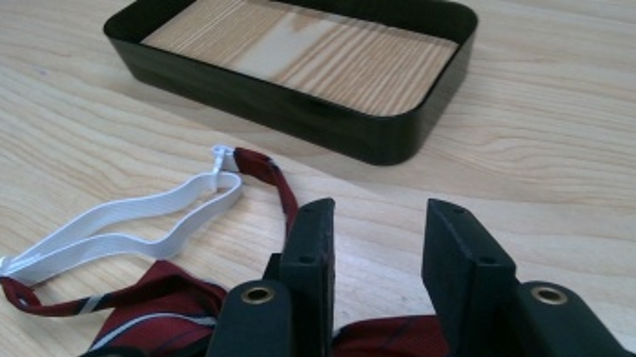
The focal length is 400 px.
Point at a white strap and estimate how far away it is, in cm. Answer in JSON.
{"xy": [70, 248], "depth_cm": 16.7}
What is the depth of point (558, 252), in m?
0.154
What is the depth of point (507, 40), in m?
0.234
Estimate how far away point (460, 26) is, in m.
0.212
